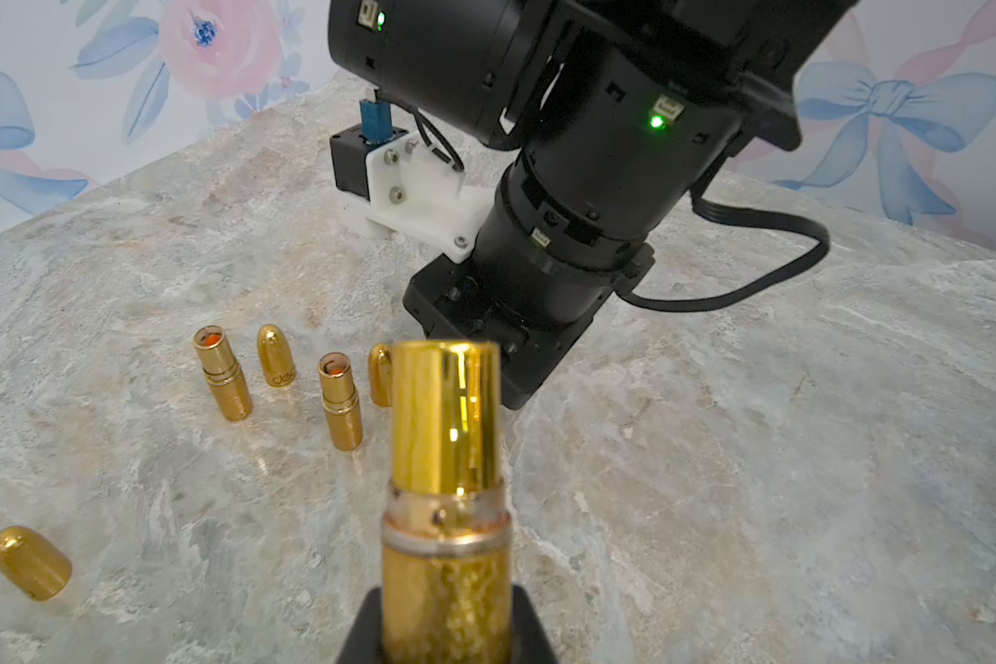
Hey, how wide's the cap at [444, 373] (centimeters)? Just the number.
1.4
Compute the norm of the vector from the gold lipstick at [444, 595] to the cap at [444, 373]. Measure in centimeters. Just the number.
2.7
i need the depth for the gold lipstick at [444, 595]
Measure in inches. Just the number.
2.7
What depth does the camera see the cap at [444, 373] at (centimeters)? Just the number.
7.2
